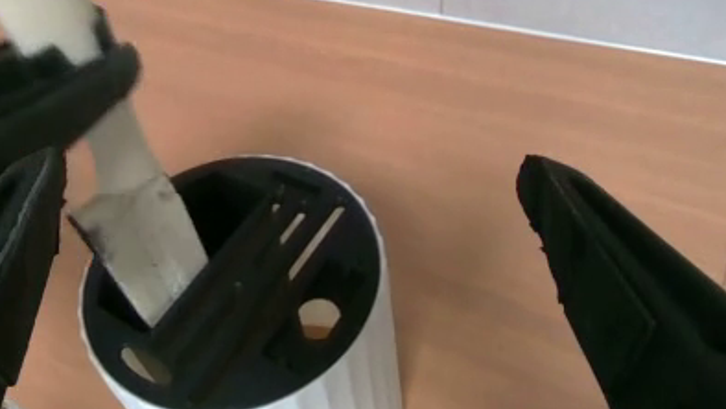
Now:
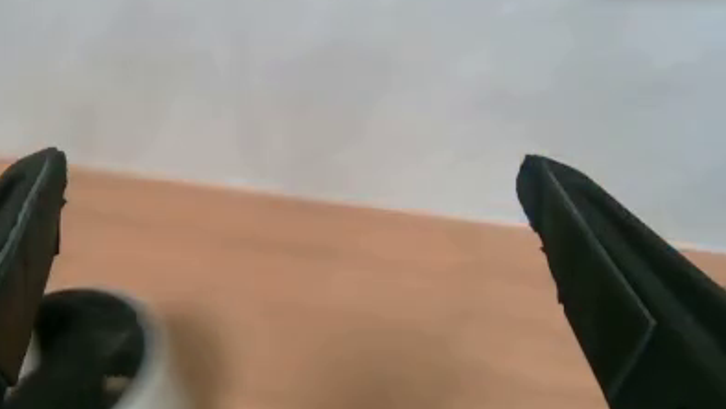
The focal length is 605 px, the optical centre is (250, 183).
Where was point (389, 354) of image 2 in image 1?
hidden
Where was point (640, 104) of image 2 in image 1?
out of view
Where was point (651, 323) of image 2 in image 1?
on the gripper
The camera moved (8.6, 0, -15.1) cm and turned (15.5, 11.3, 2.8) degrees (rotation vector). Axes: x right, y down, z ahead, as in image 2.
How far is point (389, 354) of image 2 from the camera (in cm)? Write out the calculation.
Same point in image 1: hidden, so can't triangulate
Estimated depth: about 63.2 cm
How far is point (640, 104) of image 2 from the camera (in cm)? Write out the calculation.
Same point in image 1: out of view, so can't triangulate
Estimated depth: about 65.2 cm
